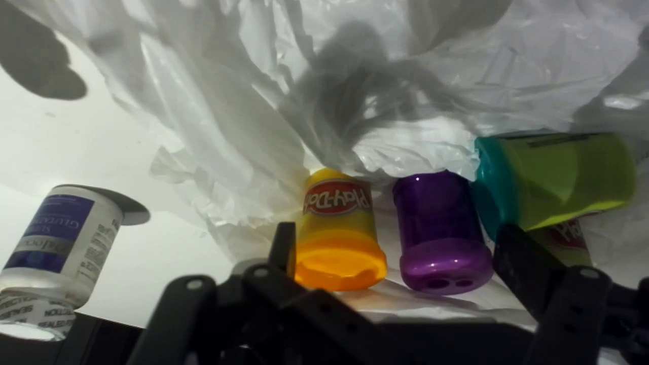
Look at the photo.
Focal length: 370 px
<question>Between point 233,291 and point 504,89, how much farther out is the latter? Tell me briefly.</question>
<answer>From the camera, point 504,89 is more distant than point 233,291 by 1.5in.</answer>
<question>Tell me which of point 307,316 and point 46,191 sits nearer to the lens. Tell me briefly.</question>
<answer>Of point 307,316 and point 46,191, the lower depth value goes to point 307,316.</answer>
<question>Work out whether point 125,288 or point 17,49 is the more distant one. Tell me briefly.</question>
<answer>Of point 125,288 and point 17,49, the more remote from the camera is point 125,288.</answer>
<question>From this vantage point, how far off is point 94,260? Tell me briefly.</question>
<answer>The depth of point 94,260 is 8.8in.</answer>
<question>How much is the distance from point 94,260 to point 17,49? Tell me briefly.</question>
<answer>In the real scene, point 94,260 and point 17,49 are separated by 4.8in, point to point.</answer>
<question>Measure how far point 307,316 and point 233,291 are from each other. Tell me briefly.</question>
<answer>The direct distance between point 307,316 and point 233,291 works out to 1.3in.</answer>
